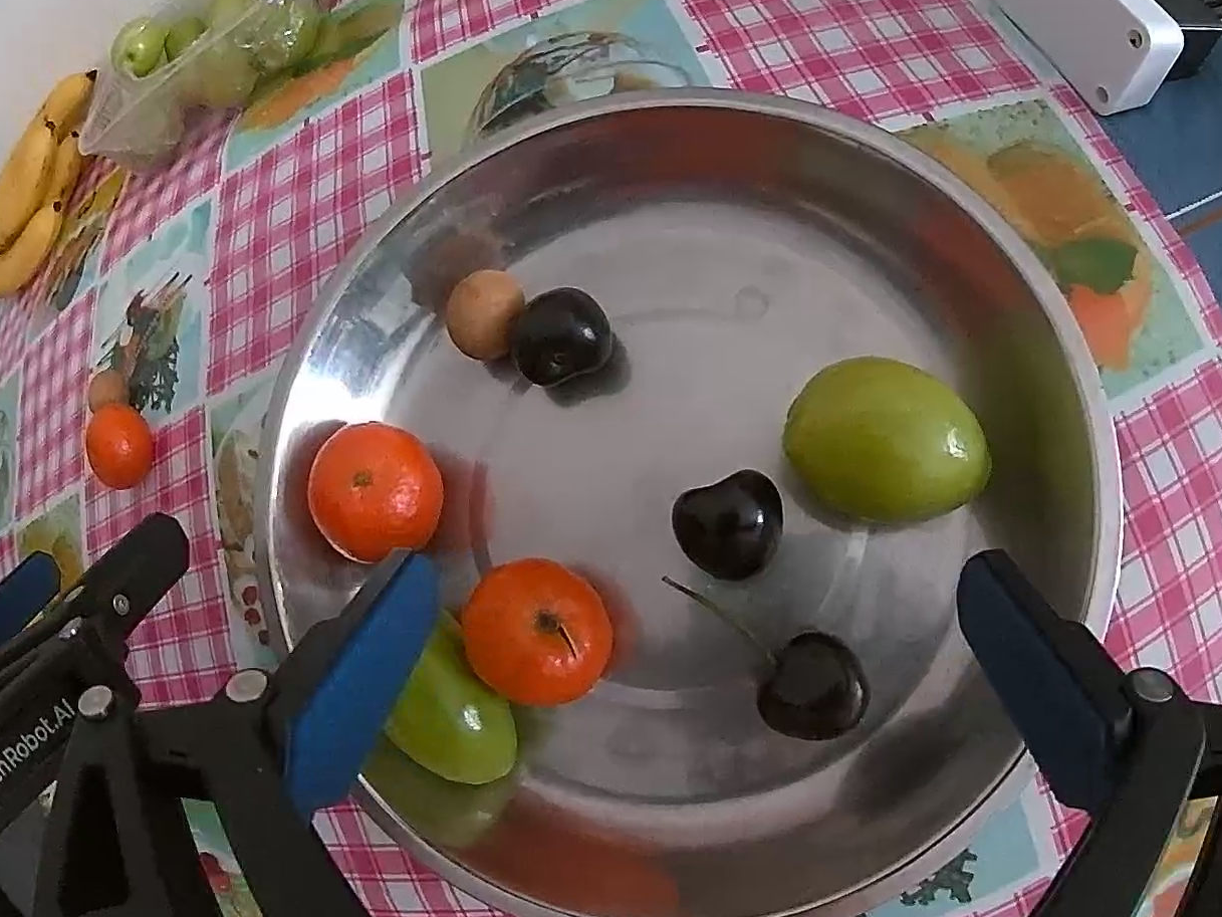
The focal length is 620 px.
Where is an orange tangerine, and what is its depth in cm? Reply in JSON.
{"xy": [537, 633], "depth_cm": 13.0}
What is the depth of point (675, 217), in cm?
19.0
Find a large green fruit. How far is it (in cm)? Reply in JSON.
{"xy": [886, 439], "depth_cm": 13.2}
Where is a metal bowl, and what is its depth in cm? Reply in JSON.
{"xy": [1049, 291], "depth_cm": 13.8}
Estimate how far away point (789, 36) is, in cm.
21.7
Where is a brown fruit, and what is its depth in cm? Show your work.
Location: (484, 313)
Edge pixels: (466, 355), (496, 269)
Span in the image = sqrt((496 - 466)**2 + (355 - 269)**2) = 91 px
Physical span ~ 2.7 cm
Depth = focal length * physical span / span in the image = 620 * 2.7 / 91 = 18.4 cm
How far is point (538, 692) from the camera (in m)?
0.129
